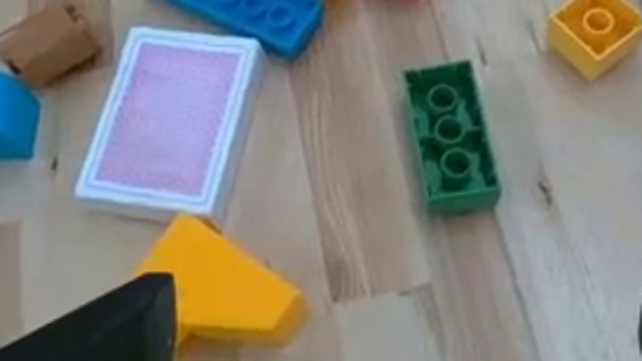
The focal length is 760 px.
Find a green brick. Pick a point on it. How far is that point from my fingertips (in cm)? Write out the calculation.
Where the fingertips would meet: pixel (415, 305), depth ≈ 10.9 cm
Green brick: pixel (451, 139), depth ≈ 34.2 cm
Ahead = object depth - fingertip depth = 34.2 - 10.9 = 23.3 cm
Right of the fingertips ≈ 3.9 cm
Down from the fingertips ≈ -3.5 cm
Total distance = sqrt(ahead^2 + right^2 + down^2) = sqrt(23.3^2 + 3.9^2 + (-3.5)^2) = 23.9 cm
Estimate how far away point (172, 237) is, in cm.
31.6
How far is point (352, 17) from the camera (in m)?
0.39
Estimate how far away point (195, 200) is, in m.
0.34
